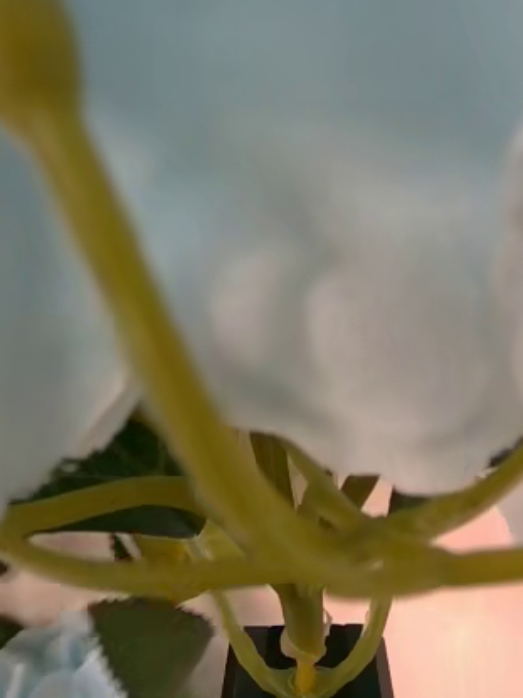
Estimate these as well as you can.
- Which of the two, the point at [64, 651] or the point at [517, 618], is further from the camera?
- the point at [64, 651]
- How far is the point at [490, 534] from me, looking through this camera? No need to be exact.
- 0.20m
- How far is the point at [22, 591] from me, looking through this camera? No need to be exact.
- 0.27m
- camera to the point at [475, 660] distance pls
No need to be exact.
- 0.21m
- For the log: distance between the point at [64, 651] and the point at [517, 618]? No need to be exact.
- 0.16m
